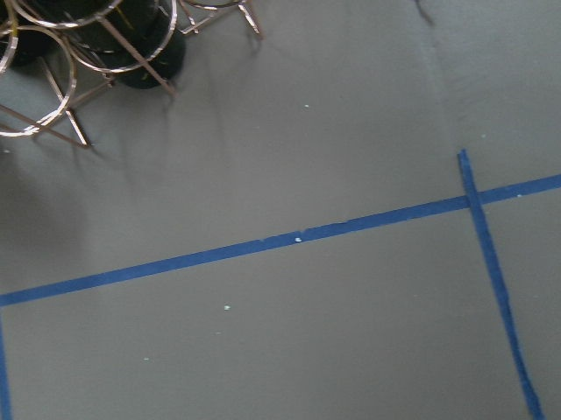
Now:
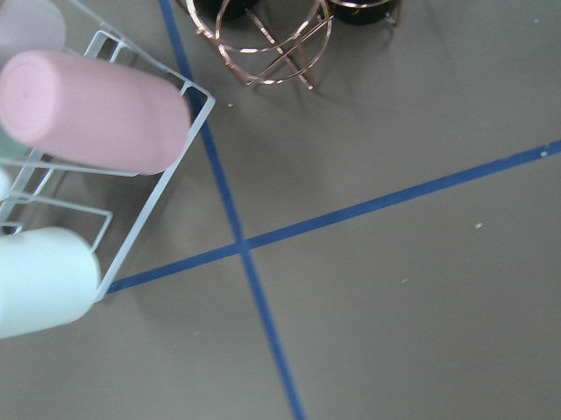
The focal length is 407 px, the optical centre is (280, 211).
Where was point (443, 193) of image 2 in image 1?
[198, 269]
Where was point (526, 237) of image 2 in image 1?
[272, 326]
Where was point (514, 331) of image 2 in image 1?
out of view
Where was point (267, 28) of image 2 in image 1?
[56, 79]
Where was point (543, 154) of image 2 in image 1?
[298, 240]
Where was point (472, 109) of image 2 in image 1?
[237, 186]
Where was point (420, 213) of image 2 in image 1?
[172, 287]
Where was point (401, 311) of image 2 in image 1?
[139, 393]
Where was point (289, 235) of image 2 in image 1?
[41, 296]
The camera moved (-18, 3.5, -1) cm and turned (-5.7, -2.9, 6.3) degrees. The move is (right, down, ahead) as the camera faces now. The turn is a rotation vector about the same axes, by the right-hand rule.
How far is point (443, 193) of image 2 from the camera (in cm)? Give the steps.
Same point in image 1: (198, 269)
Lens distortion: small
Corrected for the turn = (198, 269) rotated by (5.7, 2.9, -6.3) degrees = (224, 235)
Shift in x = 224 - 443 = -219 px
Pixels from centre = 224 - 280 = -56 px
Depth = (focal length · move right - pixels from centre · move ahead) / shift = (407 · (-18) - (-56) · (-1)) / (-219) = (-7326 - 56) / (-219) = -7382 / (-219) = 33.7 cm
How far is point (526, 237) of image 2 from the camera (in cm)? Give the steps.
Same point in image 1: (272, 326)
Lens distortion: small
Corrected for the turn = (272, 326) rotated by (5.7, 2.9, -6.3) degrees = (303, 283)
Shift in x = 303 - 526 = -223 px
Pixels from centre = 303 - 280 = 23 px
Depth = (focal length · move right - pixels from centre · move ahead) / shift = (407 · (-18) - 23 · (-1)) / (-223) = (-7326 - (-23)) / (-223) = -7303 / (-223) = 32.7 cm
